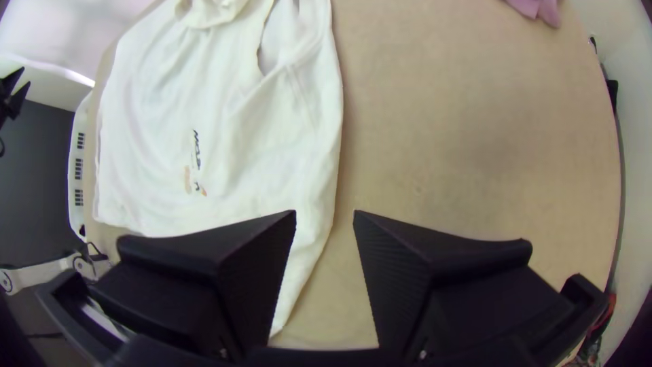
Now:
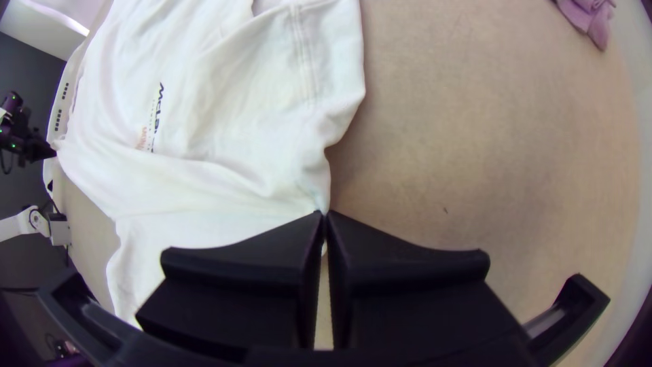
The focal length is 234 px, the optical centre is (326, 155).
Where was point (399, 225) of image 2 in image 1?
[389, 206]
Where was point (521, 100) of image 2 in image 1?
[471, 99]
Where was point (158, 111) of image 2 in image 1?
[198, 152]
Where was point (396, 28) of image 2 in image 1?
[367, 65]
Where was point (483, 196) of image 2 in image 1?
[447, 177]
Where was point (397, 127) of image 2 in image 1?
[377, 140]
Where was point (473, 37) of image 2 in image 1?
[427, 57]
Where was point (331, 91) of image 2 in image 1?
[328, 124]
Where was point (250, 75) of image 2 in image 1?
[269, 119]
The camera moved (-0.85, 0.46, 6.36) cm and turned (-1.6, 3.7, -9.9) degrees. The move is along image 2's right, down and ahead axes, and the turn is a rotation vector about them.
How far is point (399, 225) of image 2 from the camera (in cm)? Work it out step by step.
Match in image 1: (389, 206)
Lens distortion: small
With the camera's turn undone = (389, 206) rotated by (1.6, -3.7, 9.9) degrees = (364, 207)
Disparity in x = 364 - 399 = -35 px
Pixels from centre = 364 - 326 = 38 px
Depth = (focal length · move right - pixels from centre · move ahead) / disparity = (234 · (-0.85) - 38 · 6.36) / (-35) = (-198.9 - 241.68) / (-35) = -440.58 / (-35) = 12.6 cm
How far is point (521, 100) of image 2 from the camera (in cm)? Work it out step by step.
Match in image 1: (471, 99)
Lens distortion: too large to triangulate
Estimated depth ≈ 11.0 cm
